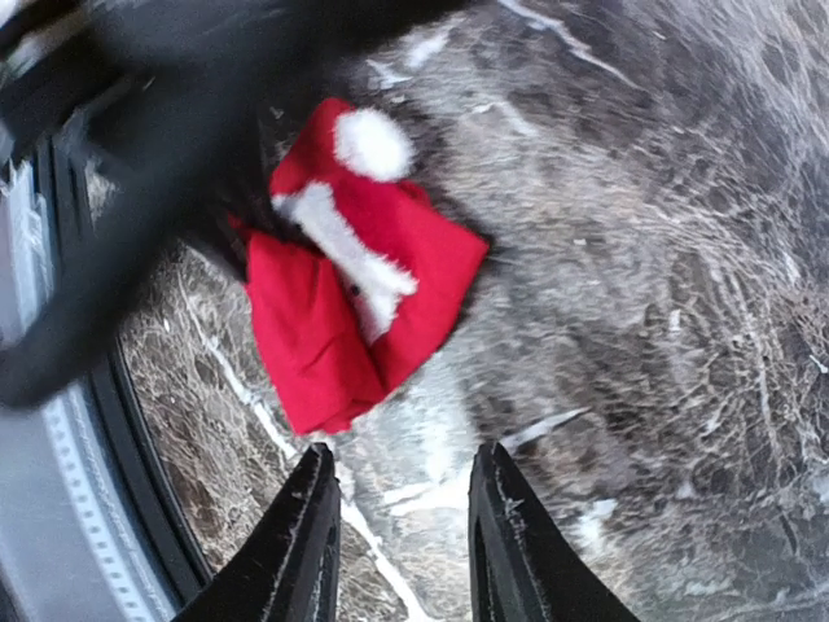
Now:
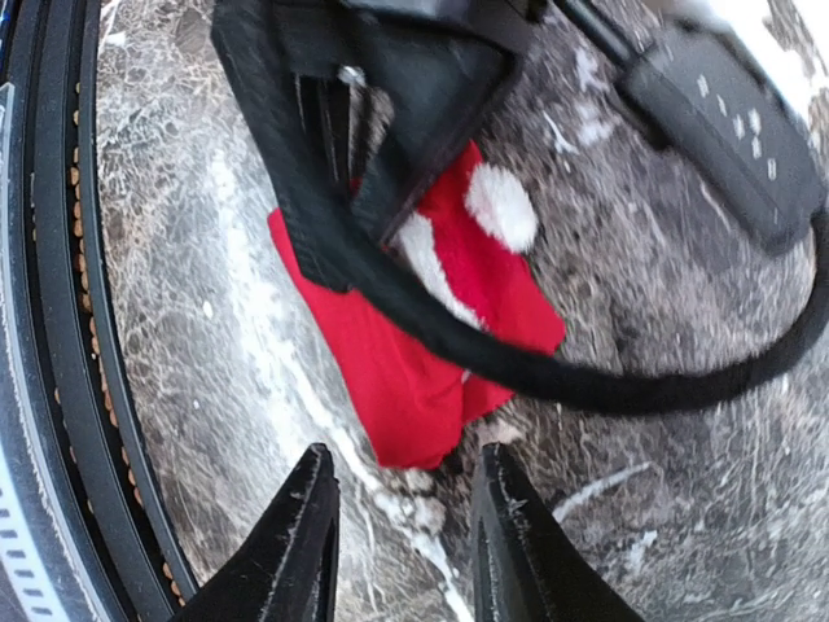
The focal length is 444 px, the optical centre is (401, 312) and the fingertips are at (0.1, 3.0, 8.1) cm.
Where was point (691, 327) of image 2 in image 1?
[598, 224]
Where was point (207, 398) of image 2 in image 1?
[178, 394]
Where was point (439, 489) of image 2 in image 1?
[342, 453]
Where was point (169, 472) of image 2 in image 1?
[168, 458]
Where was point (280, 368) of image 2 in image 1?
[212, 359]
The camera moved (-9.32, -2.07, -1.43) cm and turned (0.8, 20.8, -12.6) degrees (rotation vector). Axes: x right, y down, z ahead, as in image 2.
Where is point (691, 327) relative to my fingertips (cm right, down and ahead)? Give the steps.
Same point in image 1: (598, 224)
Lens distortion: too large to triangulate
Estimated depth: about 14.2 cm
Right of the camera: about 10.8 cm
Down from the camera: about 0.6 cm
Offset = (right, down, depth) - fingertips = (10.8, 0.6, 14.2) - (0.1, 3.0, 8.1) = (10.7, -2.4, 6.1) cm
Would the fingertips close on that exact spot? no
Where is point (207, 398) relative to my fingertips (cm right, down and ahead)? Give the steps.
Same point in image 1: (178, 394)
Lens distortion: too large to triangulate
Estimated depth: about 14.4 cm
Right of the camera: about -6.8 cm
Down from the camera: about 3.0 cm
Offset = (right, down, depth) - fingertips = (-6.8, 3.0, 14.4) - (0.1, 3.0, 8.1) = (-6.9, 0.0, 6.3) cm
Would the fingertips close on that exact spot? no
